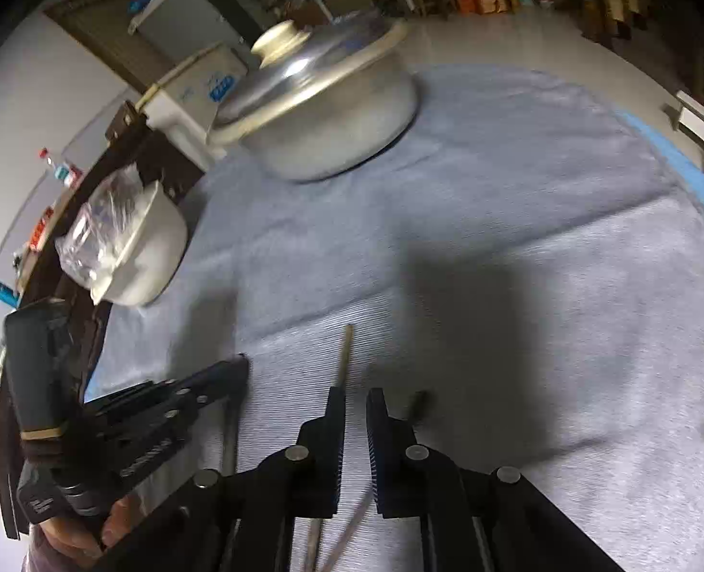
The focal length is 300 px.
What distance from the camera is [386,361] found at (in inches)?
5.96

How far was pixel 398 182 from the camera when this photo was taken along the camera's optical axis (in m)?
0.21

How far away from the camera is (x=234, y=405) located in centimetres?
18.4

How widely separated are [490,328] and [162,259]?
349 mm

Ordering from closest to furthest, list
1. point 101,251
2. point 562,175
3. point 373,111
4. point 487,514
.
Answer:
1. point 487,514
2. point 562,175
3. point 373,111
4. point 101,251

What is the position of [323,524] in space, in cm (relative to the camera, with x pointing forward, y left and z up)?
(12.0, 1.6, -12.6)

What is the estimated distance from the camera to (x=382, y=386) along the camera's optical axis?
145mm

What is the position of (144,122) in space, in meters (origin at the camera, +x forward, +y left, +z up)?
(0.542, 0.535, 0.448)

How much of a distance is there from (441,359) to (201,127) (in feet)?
5.38

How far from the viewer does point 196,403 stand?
158 millimetres

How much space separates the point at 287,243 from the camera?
0.23 metres

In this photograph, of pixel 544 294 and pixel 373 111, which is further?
pixel 373 111

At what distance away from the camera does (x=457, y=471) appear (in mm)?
64

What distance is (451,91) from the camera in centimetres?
24.7

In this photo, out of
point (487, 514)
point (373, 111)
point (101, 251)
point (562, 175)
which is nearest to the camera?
point (487, 514)

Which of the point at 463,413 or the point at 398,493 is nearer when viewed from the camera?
the point at 398,493

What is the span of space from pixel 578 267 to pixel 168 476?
34.0 centimetres

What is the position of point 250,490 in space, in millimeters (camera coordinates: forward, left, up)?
(57, 25, -49)

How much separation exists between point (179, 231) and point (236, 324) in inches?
8.05

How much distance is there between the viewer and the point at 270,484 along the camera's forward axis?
5.9cm

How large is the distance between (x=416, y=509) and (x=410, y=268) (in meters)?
0.13

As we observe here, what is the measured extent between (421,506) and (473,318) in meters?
0.10

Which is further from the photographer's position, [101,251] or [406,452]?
[101,251]
